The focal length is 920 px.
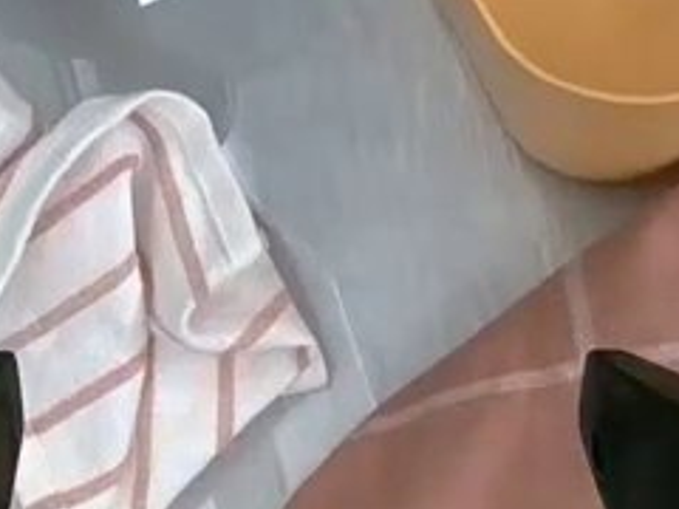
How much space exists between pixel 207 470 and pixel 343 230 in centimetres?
11.8

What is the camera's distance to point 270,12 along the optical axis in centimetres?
43.9

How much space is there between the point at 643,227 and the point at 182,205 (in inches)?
6.65

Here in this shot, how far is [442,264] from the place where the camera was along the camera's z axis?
1.297 ft

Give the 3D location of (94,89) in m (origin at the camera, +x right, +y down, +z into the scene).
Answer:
(-0.121, -0.082, 0.440)

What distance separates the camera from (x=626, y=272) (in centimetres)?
34.6

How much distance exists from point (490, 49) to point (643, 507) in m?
0.232

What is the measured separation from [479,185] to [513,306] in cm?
6.2

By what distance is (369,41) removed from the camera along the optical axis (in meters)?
0.428

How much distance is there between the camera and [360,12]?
43.3cm

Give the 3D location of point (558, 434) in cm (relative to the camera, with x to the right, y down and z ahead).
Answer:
(7.5, 6.3, 33.4)

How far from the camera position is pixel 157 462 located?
35.0 centimetres

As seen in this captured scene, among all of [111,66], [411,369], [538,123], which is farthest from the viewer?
[111,66]

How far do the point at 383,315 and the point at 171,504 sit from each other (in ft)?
0.389

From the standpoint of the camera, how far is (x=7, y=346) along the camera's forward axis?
0.338 meters

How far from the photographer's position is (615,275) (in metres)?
0.347

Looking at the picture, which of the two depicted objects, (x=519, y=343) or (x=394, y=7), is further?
(x=394, y=7)

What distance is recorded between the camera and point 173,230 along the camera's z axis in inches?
13.24

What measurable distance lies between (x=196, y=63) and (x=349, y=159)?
0.300 ft

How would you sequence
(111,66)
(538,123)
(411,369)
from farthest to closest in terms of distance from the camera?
1. (111,66)
2. (411,369)
3. (538,123)

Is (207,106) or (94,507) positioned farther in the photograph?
(207,106)

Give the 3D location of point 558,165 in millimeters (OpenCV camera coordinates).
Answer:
(83, -35, 366)

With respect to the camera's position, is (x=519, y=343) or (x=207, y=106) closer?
(x=519, y=343)
